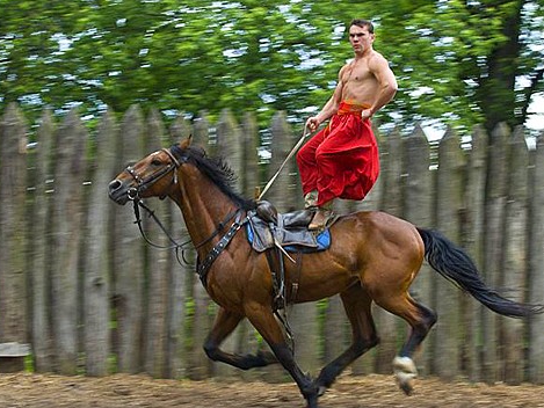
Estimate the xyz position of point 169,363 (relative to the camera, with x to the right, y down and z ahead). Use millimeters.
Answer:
(-818, 1278, 16563)

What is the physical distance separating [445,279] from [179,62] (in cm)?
450

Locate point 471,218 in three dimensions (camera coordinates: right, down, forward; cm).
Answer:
(161, 12, 1662)

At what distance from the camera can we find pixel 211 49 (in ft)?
61.7

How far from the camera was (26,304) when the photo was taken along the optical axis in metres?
16.6

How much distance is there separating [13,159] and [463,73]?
26.2 ft

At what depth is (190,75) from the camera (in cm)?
1979

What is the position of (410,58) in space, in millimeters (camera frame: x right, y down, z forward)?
(1347, -1421, 20136)

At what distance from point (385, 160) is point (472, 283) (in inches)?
72.7

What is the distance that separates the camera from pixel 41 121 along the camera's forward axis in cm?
1663

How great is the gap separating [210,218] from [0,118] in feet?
10.6

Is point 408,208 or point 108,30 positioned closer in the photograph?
point 408,208

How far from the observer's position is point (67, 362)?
654 inches

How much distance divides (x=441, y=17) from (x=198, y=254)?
6.02 metres

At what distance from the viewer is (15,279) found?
1654 centimetres

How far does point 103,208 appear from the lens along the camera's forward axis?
1655 cm

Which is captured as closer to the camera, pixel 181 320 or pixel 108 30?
pixel 181 320

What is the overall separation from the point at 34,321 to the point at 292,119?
3766 millimetres

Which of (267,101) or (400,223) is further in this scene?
(267,101)

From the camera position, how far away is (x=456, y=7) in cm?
2063

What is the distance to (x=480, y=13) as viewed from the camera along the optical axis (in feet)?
72.9
